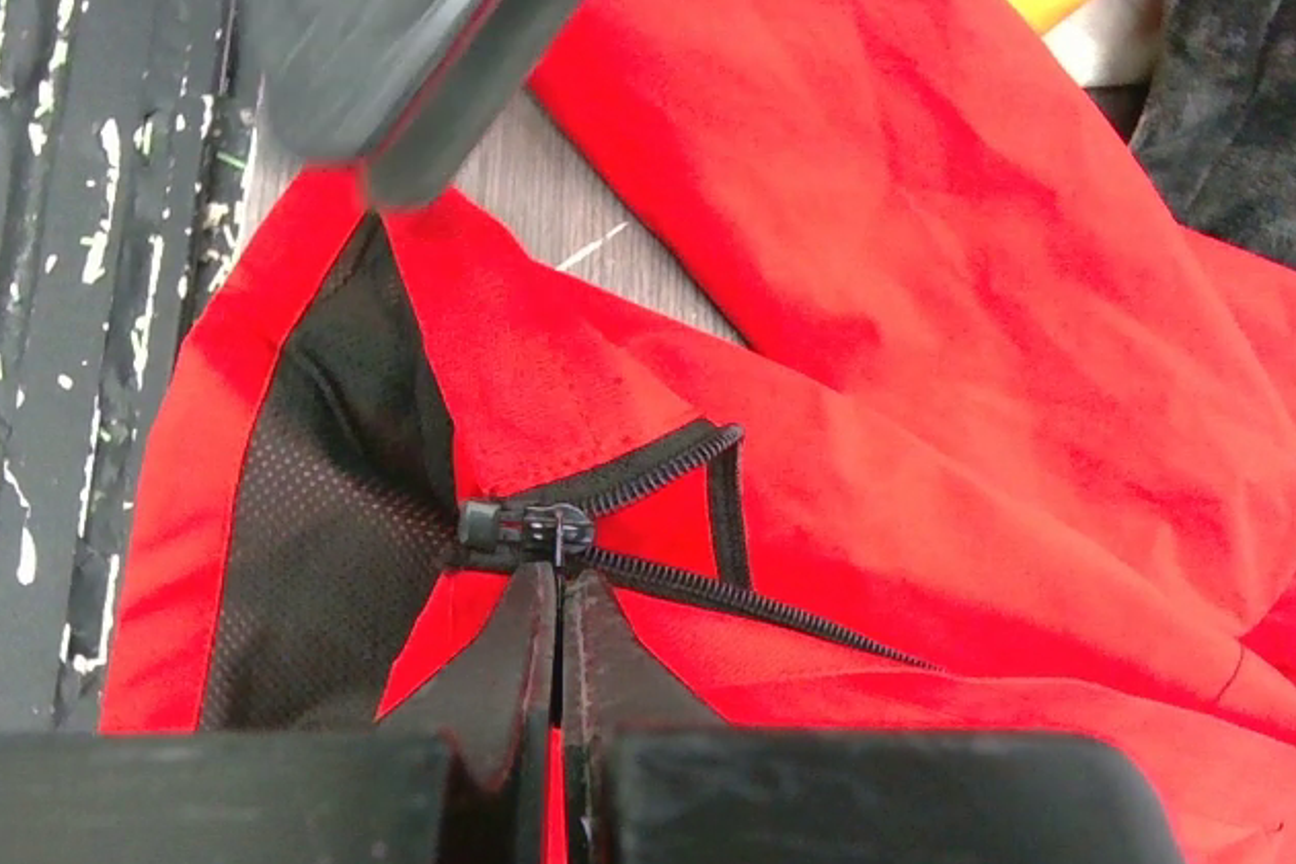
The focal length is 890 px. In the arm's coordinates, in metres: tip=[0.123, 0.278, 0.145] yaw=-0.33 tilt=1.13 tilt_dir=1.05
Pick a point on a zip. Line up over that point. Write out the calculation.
Zip: pixel (532, 528)
Where the gripper would land: (401, 625)
Gap right in the image ≈ -0.006 m, ignoring height (the point only appears right of the landing spot because of the viewpoint)
Gap up in the image ≈ 0.008 m
Image right, in the arm's axes = (cos(yaw), sin(yaw)) = (cos(-0.33), sin(-0.33)) = (0.946, -0.324)
Image up, in the arm's axes = (-sin(yaw), cos(yaw)) = (0.324, 0.946)
Move = gap right · image right + gap up · image up = -0.006 · (0.946, -0.324) + 0.008 · (0.324, 0.946) = (-0.003, 0.010) m
New position = tip + move = (0.123, 0.278) + (-0.003, 0.010) = (0.120, 0.288) m
Length of the move = √((-0.003)² + 0.010²) = 0.010 m
Lined up before moving (within 0.02 m)? 0.010 < 0.02, so yes
